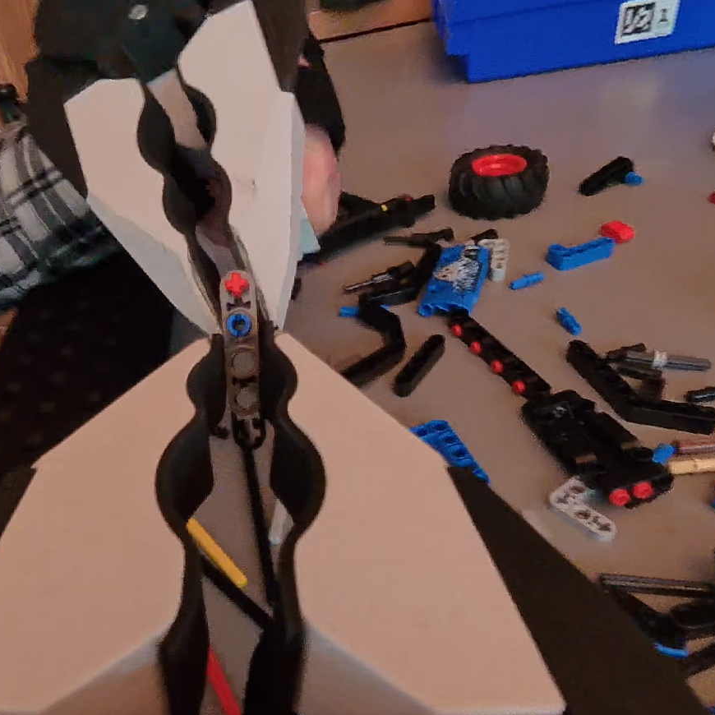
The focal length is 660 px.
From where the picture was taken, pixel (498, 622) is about 3 inches away.
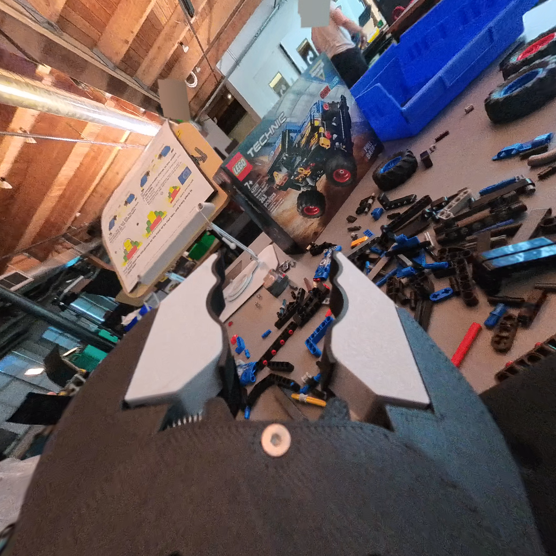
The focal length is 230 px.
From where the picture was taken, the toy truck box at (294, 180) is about 15 inches away.
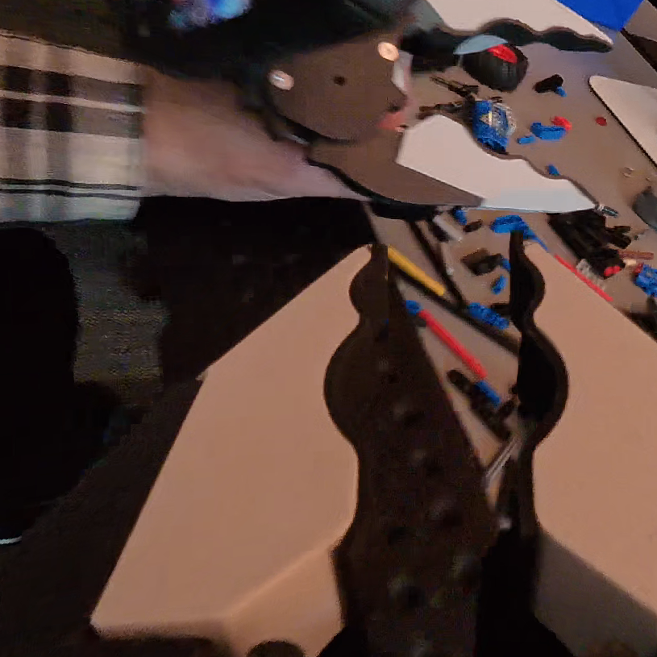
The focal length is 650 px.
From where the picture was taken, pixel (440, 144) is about 10 inches away.
